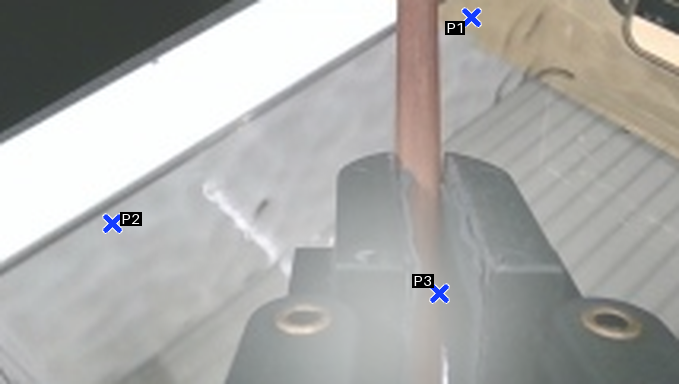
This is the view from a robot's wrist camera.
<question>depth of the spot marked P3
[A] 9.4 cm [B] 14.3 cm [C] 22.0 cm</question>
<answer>A</answer>
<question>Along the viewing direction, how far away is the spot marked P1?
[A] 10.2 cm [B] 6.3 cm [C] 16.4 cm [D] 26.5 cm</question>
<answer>D</answer>
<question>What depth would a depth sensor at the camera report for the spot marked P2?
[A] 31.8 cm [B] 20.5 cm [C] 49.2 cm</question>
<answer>B</answer>
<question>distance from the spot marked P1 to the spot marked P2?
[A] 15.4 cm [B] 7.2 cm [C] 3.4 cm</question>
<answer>A</answer>
